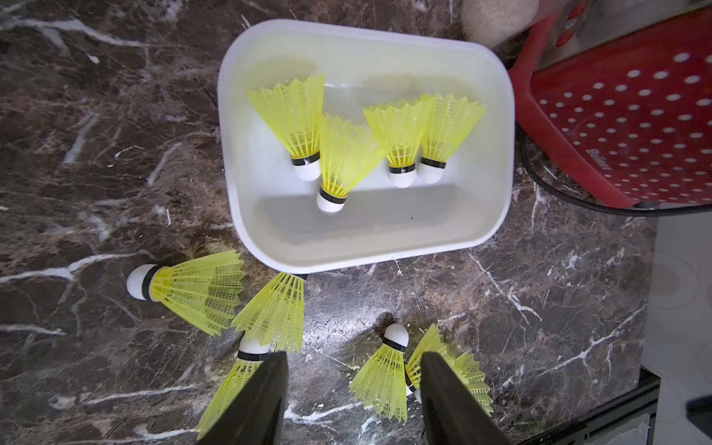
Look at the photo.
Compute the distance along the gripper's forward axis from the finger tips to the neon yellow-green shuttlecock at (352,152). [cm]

13.8

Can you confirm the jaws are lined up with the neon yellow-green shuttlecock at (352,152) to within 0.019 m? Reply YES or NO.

NO

